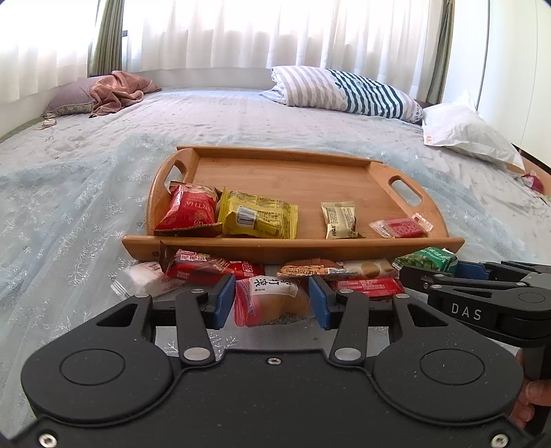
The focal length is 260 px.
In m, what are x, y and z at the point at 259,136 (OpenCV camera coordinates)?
(-0.031, -0.178, 0.556)

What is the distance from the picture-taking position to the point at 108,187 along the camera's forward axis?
29.1cm

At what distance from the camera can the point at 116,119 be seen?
0.670 metres

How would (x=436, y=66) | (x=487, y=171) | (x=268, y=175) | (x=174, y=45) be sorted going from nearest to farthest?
(x=268, y=175) < (x=487, y=171) < (x=174, y=45) < (x=436, y=66)

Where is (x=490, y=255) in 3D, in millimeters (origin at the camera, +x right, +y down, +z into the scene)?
(312, 55, 269)

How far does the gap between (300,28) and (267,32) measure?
0.210 metres

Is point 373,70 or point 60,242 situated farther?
point 373,70

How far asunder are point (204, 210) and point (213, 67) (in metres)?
1.527

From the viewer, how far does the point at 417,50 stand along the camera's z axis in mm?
1374

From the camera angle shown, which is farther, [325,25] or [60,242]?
[325,25]

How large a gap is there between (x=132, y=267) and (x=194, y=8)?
1680 mm

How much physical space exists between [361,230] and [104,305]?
10.56 inches

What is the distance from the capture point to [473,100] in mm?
1100

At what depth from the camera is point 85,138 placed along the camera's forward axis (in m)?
0.503

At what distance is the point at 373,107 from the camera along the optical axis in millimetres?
1206

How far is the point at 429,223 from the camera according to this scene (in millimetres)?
290

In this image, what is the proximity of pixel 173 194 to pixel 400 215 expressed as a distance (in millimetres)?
291

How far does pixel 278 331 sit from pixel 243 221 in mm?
107

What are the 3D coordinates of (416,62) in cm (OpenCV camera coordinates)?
(105.3, -113.5, 143.0)

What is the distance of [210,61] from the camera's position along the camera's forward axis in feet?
4.486

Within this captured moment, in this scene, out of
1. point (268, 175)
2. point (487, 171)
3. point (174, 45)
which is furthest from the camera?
point (174, 45)

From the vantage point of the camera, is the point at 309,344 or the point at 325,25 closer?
the point at 309,344

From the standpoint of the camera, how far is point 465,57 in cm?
108.2
